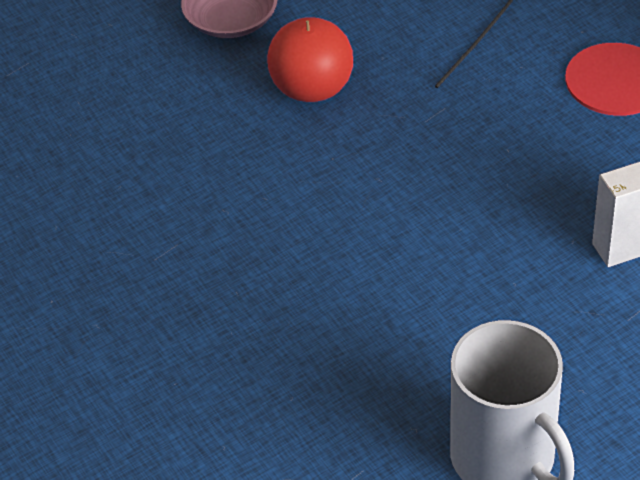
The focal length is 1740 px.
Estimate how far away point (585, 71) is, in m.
1.577
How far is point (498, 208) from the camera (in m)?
1.477
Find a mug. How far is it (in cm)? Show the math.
Pixel: (507, 430)
Endpoints: (451, 399), (559, 399)
Apparent size = 559 - 451 = 108 px
Actual size ≈ 7.6 cm
Distance = focal length × actual size / apparent size = 1740 × 7.6 / 108 = 122.4 cm
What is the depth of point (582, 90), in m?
1.561
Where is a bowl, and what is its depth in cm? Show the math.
Pixel: (228, 16)
Endpoints: (186, 19), (268, 19)
Apparent size = 268 - 186 = 82 px
Actual size ≈ 7.7 cm
Distance = focal length × actual size / apparent size = 1740 × 7.7 / 82 = 163.4 cm
